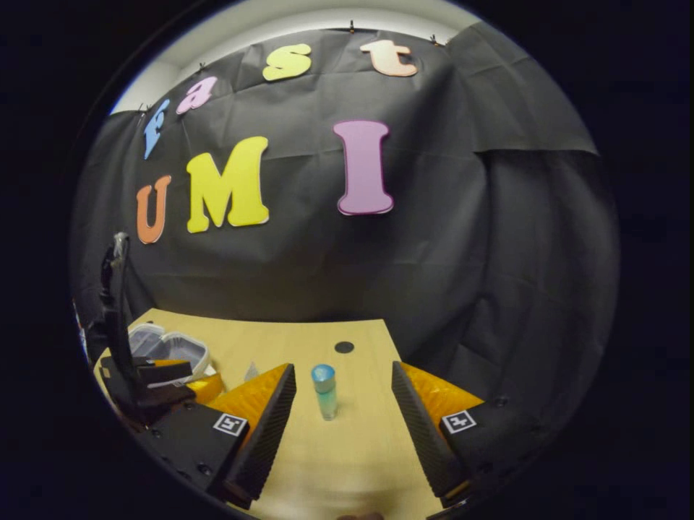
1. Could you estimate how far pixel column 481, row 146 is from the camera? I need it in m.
About 0.653 m from the camera.
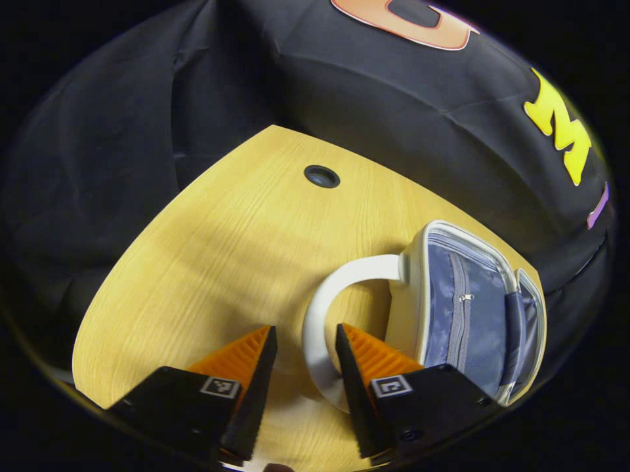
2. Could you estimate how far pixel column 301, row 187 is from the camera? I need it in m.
About 0.243 m from the camera.
